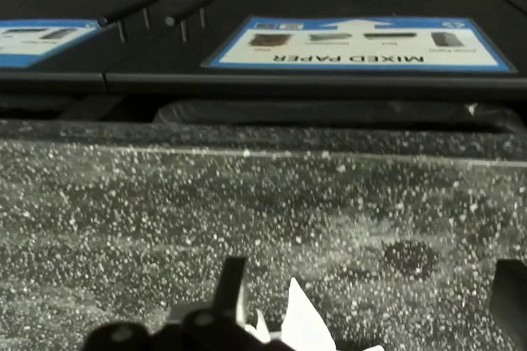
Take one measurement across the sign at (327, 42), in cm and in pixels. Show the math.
True size ≈ 28.7 cm
Endpoints: (229, 41), (491, 44)
Size in the image = √((491 - 229)² + (44 - 41)²) = 262 px
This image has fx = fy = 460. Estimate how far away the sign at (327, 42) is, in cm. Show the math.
Distance = focal length · true size / size in the image = 460 · 28.7 / 262 = 50.4 cm
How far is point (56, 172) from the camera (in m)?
0.294
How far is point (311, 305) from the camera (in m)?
0.324
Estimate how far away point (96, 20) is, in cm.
66.2
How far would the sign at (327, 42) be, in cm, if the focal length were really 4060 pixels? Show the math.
Distance = focal length · true size / size in the image = 4060 · 28.7 / 262 = 444.7 cm
